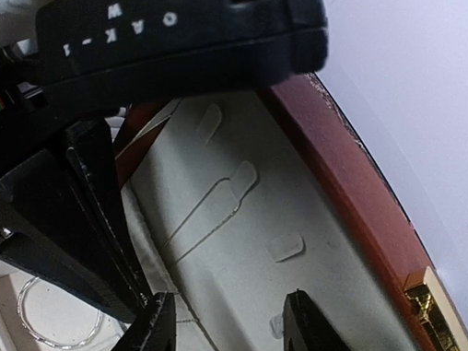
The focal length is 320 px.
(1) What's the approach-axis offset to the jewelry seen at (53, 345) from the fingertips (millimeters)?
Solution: 35 mm
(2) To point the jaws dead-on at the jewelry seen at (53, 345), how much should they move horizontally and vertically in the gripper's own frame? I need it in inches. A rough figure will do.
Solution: 5 in left, 5 in down
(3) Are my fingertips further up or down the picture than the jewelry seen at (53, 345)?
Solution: up
